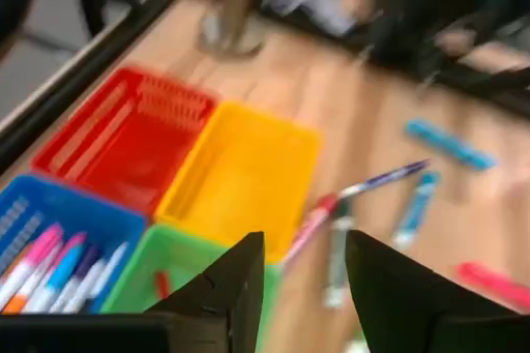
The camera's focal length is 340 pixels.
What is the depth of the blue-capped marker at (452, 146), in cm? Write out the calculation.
Actual span ≈ 12.4 cm
Edge pixels: (407, 122), (489, 166)
Span in pixels = sqrt((489 - 407)^2 + (166 - 122)^2) = 93 px
Depth = focal length * actual span / span in pixels = 340 * 12.4 / 93 = 45.3 cm
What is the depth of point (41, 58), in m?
1.536
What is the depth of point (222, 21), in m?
0.467
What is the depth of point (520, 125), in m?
0.523
